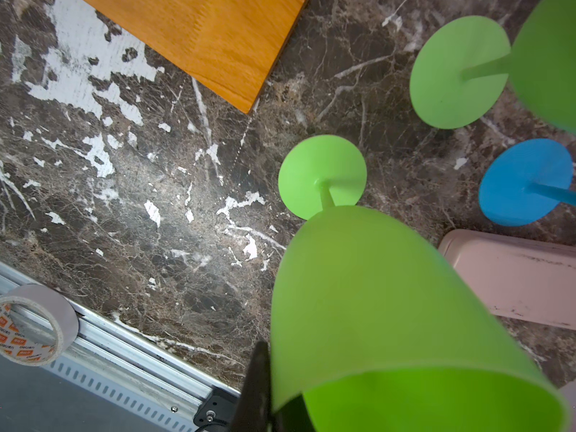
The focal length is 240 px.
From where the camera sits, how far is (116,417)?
0.34 m

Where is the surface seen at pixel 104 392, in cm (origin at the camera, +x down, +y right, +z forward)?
(23.6, -26.3, 32.2)

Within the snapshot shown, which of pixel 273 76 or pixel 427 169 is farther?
pixel 427 169

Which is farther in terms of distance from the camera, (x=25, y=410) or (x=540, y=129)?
(x=25, y=410)

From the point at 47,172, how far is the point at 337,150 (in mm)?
284

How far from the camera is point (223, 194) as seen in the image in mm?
236

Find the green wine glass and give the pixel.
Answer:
(392, 300)

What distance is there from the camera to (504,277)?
0.23 metres

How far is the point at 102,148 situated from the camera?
0.718 ft

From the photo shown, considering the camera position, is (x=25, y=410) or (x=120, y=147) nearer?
(x=120, y=147)

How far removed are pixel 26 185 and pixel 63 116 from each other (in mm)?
87

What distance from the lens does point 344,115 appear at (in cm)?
21.5

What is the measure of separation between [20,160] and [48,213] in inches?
2.12

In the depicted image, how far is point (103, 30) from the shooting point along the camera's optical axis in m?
0.19

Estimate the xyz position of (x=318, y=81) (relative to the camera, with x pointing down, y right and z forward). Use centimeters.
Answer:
(-10.6, 2.4, 20.6)

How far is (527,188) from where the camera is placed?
9.11 inches

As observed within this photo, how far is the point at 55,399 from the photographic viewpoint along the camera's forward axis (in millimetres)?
327

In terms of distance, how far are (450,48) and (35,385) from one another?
0.61 meters
